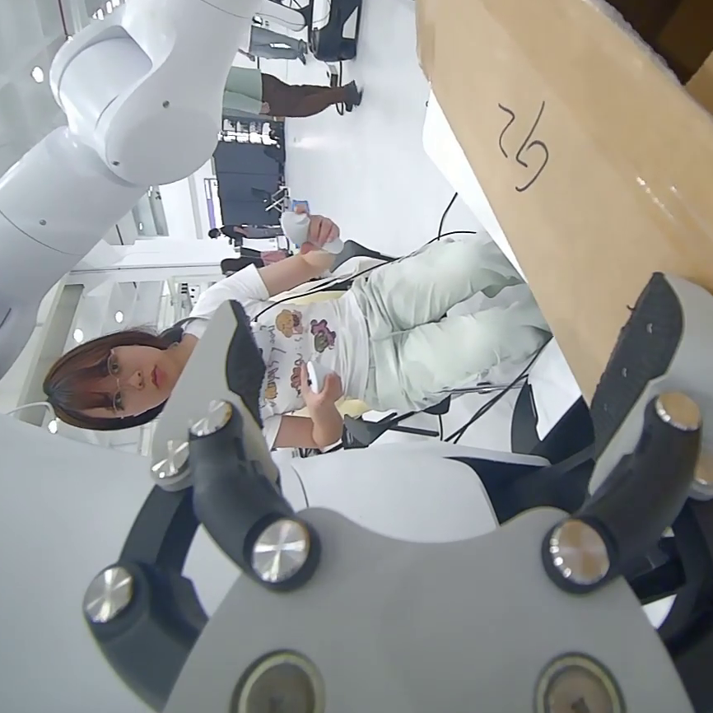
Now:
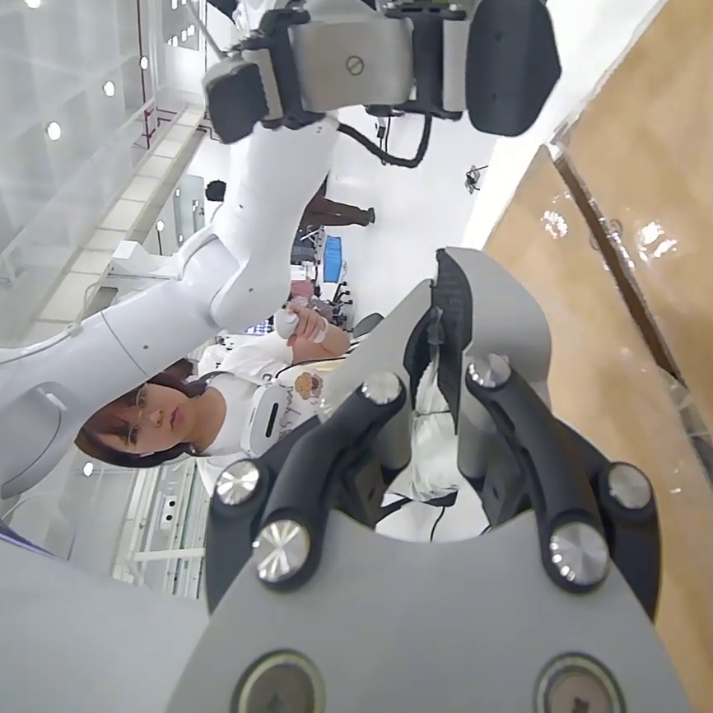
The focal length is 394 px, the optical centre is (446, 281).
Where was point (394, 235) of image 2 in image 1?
[361, 186]
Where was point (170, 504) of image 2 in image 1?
hidden
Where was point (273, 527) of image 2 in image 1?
on the gripper
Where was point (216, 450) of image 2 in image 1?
hidden
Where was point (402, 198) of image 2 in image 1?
[364, 146]
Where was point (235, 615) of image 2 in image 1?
on the gripper
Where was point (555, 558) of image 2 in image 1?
on the gripper
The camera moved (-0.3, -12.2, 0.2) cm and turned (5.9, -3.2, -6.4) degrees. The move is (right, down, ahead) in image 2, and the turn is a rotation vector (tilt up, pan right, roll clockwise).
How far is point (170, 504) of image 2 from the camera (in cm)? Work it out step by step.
Same point in image 1: hidden, so can't triangulate
Depth: about 427.9 cm
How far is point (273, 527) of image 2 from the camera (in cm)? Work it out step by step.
Same point in image 1: it moves with the camera, so can't triangulate
Depth: about 5.8 cm
